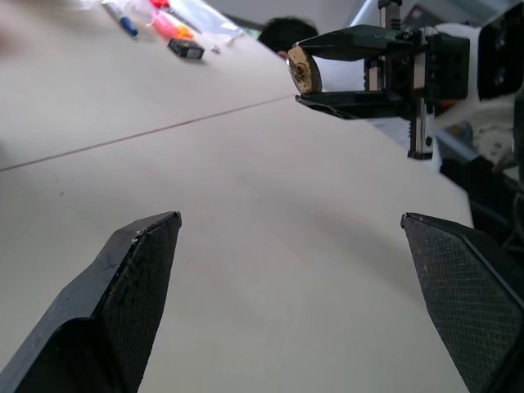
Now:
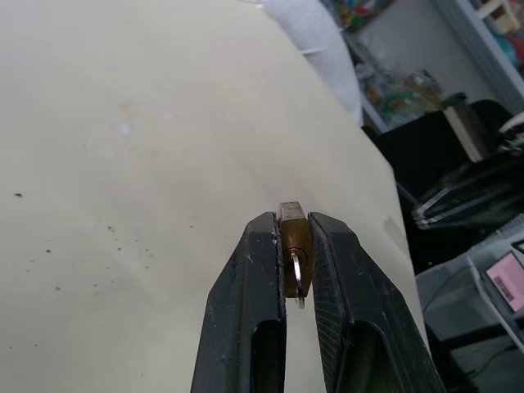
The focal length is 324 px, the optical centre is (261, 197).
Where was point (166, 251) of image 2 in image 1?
[269, 244]
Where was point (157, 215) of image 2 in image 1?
[263, 228]
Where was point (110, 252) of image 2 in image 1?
[244, 243]
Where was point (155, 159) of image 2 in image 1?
[258, 203]
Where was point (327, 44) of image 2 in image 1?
hidden
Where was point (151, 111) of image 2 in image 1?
[253, 179]
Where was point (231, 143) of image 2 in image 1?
[301, 190]
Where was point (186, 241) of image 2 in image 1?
[278, 240]
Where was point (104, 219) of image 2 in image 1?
[239, 229]
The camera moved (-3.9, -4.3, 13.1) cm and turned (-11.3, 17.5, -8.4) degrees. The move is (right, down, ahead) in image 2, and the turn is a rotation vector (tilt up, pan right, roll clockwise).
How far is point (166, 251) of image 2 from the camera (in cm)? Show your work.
Same point in image 1: (269, 244)
Lens distortion: small
Corrected for the turn = (269, 244) rotated by (11.3, -17.5, 8.4) degrees = (165, 173)
Disparity in y = 173 - 251 = -78 px
Pixels from centre = 173 - 197 = -24 px
Depth = (focal length × move down - pixels from centre × move ahead) / disparity = (324 × (-4.3) - (-24) × 13.1) / (-78) = (-1393.2 - (-314.4)) / (-78) = -1078.8 / (-78) = 13.8 cm
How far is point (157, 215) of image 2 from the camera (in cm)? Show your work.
Same point in image 1: (263, 228)
Lens distortion: small
Corrected for the turn = (263, 228) rotated by (11.3, -17.5, 8.4) degrees = (161, 156)
Disparity in y = 156 - 215 = -59 px
Pixels from centre = 156 - 197 = -41 px
Depth = (focal length × move down - pixels from centre × move ahead) / disparity = (324 × (-4.3) - (-41) × 13.1) / (-59) = (-1393.2 - (-537.1)) / (-59) = -856.1 / (-59) = 14.5 cm
